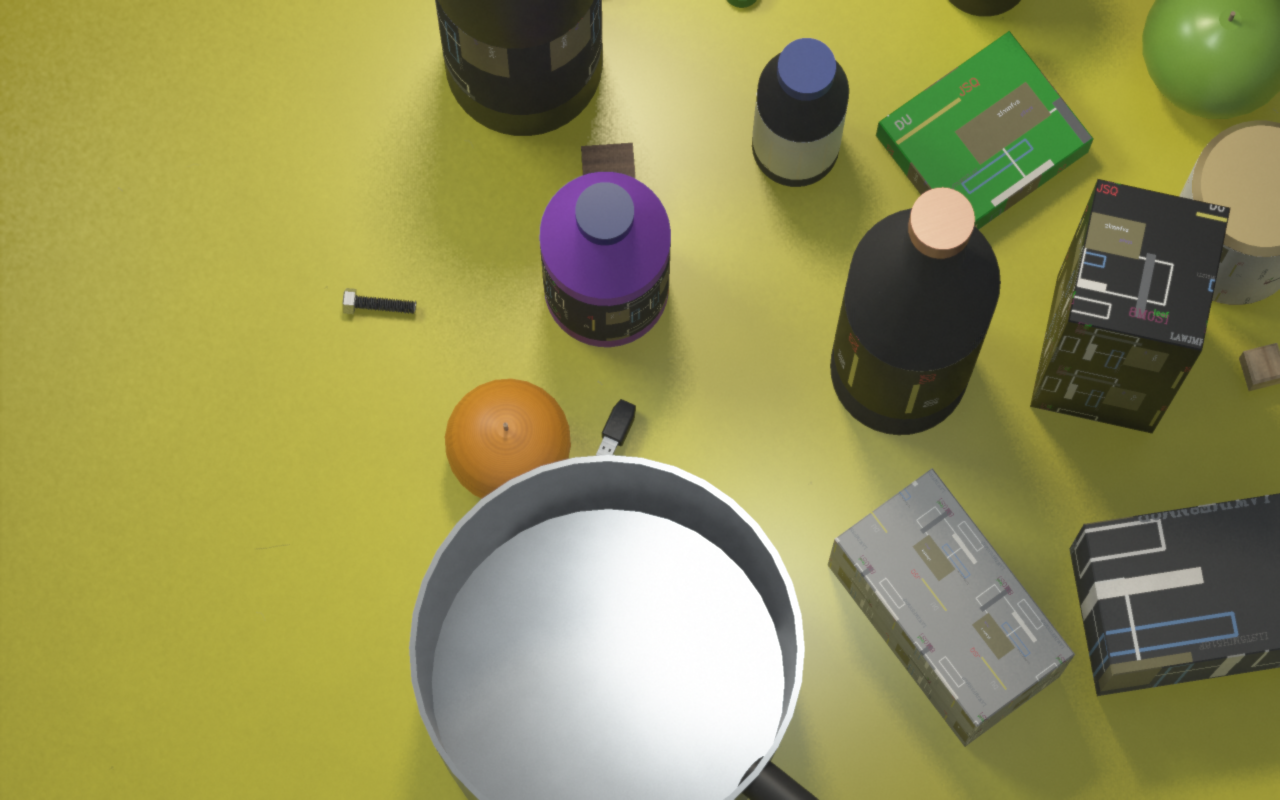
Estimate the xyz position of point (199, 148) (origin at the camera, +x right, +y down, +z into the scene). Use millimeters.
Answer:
(-243, -139, 2168)

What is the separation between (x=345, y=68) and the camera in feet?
7.148

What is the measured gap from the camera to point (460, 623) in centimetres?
210.5

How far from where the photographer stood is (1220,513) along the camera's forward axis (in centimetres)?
205.1

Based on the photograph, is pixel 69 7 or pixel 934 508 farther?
pixel 69 7

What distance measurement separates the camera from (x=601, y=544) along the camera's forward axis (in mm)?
2115

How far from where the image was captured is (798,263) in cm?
215.4

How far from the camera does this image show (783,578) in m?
1.998

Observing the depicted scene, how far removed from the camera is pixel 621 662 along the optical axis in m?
2.100

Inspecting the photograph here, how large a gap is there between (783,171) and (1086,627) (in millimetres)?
296

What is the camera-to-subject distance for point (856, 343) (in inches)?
78.77

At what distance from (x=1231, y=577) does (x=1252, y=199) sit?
197mm

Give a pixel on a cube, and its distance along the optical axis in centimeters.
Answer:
[1261,366], 212.2 centimeters

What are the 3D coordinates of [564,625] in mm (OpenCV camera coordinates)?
(-40, 121, 2105)

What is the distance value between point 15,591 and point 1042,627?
21.65 inches

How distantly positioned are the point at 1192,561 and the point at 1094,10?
0.335 m
